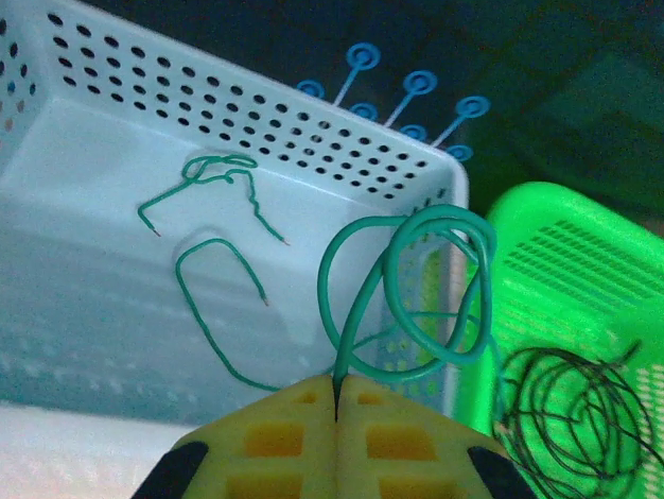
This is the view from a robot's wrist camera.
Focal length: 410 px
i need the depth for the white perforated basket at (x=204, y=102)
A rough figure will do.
The depth of the white perforated basket at (x=204, y=102) is 0.27 m.
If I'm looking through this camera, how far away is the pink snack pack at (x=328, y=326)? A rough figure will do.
The camera can't see the pink snack pack from here.
